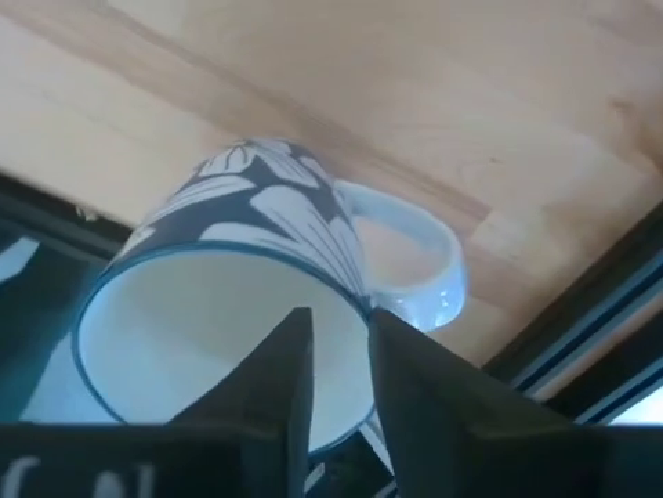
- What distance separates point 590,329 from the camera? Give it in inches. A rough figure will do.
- Depth: 10 in.
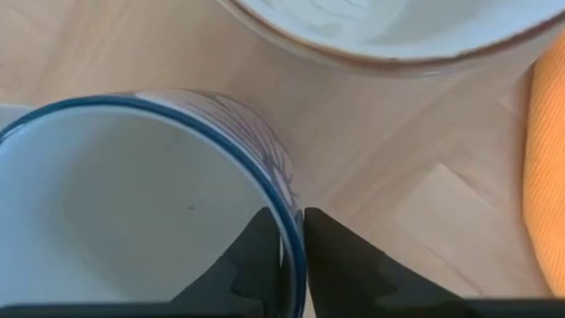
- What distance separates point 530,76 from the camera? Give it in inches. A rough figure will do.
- Depth: 9 in.
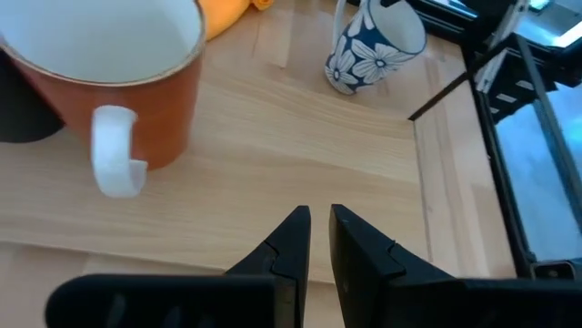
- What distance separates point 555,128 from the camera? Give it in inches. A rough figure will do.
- Depth: 8 in.
